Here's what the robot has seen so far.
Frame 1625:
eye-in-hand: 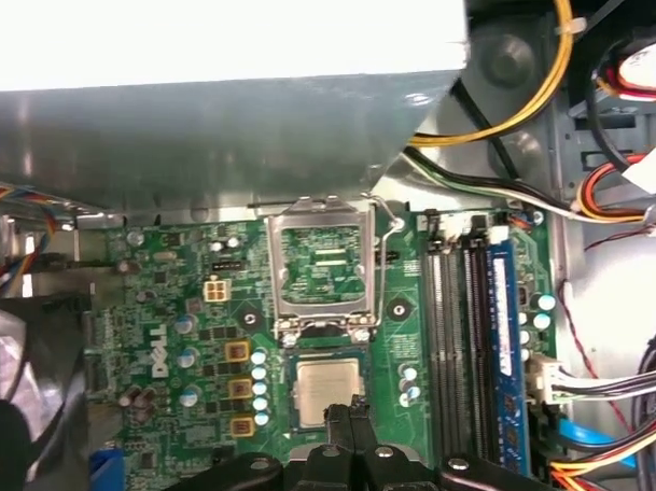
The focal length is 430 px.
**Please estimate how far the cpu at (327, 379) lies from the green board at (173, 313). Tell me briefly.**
8.3 centimeters or so.

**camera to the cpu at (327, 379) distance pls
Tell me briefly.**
About 20.8 centimeters.

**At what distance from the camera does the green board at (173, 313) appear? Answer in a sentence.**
The depth is 21.3 centimeters.

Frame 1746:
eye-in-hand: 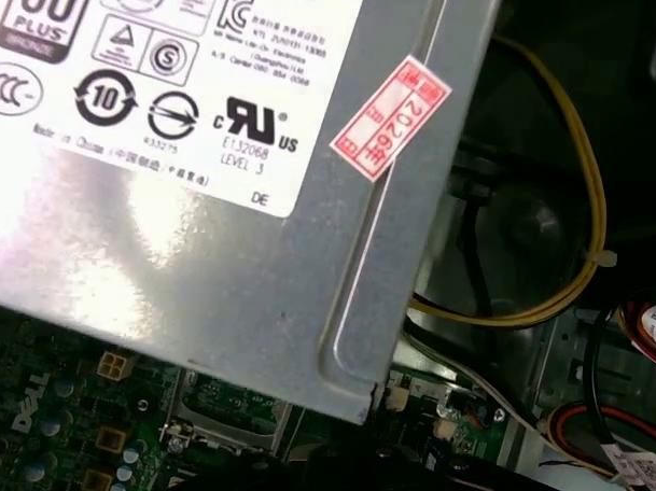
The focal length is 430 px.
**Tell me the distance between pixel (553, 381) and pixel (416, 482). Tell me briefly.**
Roughly 13.9 centimeters in a straight line.

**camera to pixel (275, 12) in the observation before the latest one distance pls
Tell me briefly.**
Maybe 7.7 centimeters.

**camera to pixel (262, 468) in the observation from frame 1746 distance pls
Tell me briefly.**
9.6 centimeters, roughly.

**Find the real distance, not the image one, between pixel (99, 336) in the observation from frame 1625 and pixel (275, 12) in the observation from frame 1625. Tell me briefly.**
Estimated: 19.2 centimeters.

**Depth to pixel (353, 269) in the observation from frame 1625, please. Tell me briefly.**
Somewhere near 21.8 centimeters.

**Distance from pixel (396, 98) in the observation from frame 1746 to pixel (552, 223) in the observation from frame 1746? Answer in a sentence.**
It comes to 18.9 centimeters.

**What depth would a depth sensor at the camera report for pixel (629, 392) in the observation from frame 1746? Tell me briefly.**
About 19.8 centimeters from the camera.

